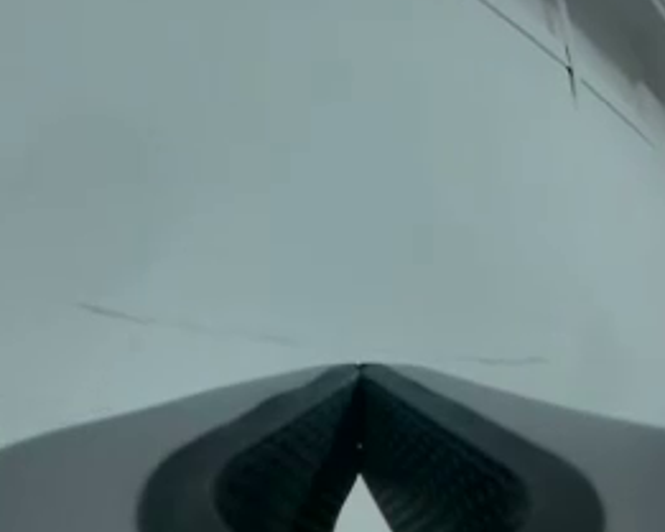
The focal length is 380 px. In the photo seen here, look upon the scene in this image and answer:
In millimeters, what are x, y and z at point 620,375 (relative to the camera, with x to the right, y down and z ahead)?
(923, 399, 1091)

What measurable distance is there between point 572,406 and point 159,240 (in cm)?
106.1

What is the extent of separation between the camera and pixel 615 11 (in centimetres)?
171.3

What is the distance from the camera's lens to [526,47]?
1038 mm

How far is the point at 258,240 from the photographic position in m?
0.590

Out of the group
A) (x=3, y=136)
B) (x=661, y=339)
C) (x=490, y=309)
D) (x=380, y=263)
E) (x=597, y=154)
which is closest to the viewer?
(x=3, y=136)

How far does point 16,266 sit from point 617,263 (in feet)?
5.131

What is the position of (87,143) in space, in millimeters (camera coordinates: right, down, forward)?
(-349, -159, 477)

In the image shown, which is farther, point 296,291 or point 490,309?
point 490,309

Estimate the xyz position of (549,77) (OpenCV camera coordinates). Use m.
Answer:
(0.740, -0.615, 1.080)

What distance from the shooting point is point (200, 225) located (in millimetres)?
550

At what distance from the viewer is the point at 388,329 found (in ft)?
2.255

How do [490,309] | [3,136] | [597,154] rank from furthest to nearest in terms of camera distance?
1. [597,154]
2. [490,309]
3. [3,136]

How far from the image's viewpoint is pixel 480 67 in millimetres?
898

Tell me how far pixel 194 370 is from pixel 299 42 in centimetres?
59.5

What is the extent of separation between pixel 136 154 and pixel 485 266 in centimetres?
71.5

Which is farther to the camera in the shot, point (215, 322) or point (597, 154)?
point (597, 154)

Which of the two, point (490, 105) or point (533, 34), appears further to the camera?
point (533, 34)

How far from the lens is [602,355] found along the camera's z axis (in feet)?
3.413

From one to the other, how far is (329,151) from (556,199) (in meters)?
0.736

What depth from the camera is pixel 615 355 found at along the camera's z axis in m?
1.082

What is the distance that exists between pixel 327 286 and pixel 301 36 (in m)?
0.473

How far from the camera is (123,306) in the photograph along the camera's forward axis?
1.626 feet
